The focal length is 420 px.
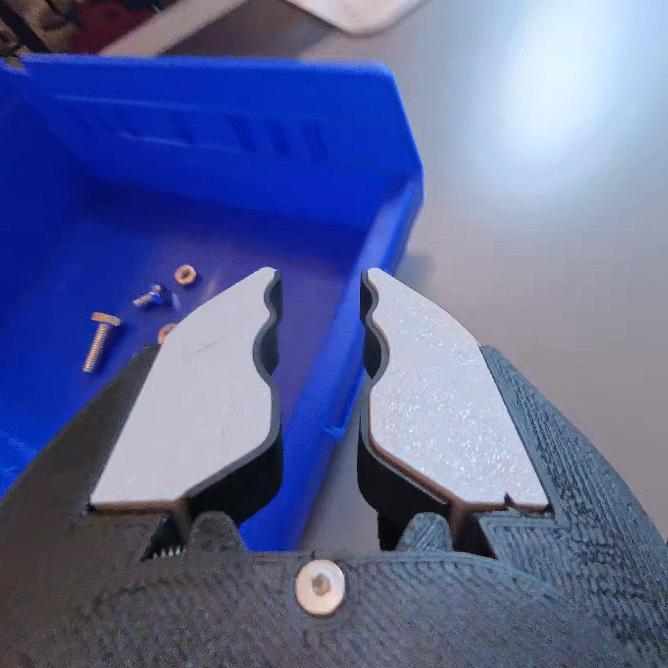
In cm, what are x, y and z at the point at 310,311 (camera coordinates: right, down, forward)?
(-1.5, -1.6, 25.2)

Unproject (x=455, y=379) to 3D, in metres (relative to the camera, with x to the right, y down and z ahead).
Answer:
(0.025, 0.009, 0.087)

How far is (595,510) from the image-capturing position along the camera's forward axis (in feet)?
0.216

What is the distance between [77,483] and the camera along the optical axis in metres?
0.066

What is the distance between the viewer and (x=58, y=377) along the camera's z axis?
10.70 inches

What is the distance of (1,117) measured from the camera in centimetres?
27.0

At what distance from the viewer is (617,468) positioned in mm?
192

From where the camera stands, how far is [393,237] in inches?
7.87

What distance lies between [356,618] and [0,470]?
17.6 centimetres

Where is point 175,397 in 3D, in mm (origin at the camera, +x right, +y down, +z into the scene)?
(-31, 12, 81)

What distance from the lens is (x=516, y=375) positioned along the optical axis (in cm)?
8.9

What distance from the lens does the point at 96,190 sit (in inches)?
13.28

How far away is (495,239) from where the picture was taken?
9.64 inches

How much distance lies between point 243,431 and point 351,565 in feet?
0.098

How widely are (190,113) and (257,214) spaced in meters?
0.078
